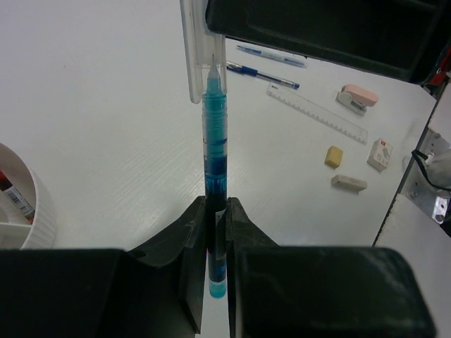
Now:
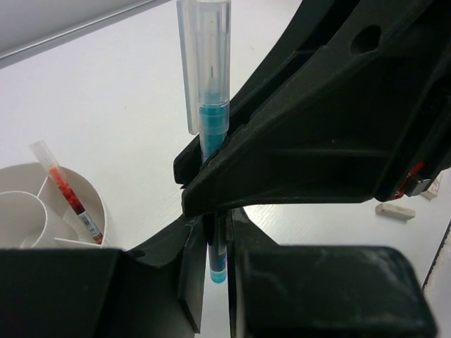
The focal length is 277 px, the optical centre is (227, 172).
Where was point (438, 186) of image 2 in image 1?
[388, 158]
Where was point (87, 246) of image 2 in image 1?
[13, 227]
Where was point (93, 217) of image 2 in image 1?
[23, 194]
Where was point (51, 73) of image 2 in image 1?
out of view
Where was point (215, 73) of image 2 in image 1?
moved
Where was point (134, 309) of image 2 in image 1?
on the gripper
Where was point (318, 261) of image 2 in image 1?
on the gripper
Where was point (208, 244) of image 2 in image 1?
moved
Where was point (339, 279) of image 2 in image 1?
on the gripper
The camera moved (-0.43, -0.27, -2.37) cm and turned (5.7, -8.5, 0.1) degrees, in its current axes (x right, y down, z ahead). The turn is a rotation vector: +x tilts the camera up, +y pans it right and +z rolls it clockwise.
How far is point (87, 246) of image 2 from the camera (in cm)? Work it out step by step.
In image 1: (13, 227)
Lens distortion: small
With the camera's turn undone = (13, 227) rotated by (-5.7, 8.5, -0.1) degrees = (68, 250)
Shift in x = 68 − 87 = -19 px
Pixels from centre = 68 − 227 = -159 px
Depth = (focal length × move right − pixels from centre × move ahead) ÷ shift = (277 × (-0.43) − (-159) × (-2.37)) ÷ (-19) = (-119.11 − 376.83) ÷ (-19) = -495.94 ÷ (-19) = 26.1 cm
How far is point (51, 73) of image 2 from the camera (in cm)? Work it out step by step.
In image 1: out of view, so can't triangulate
Depth by eye ≈ 45.1 cm
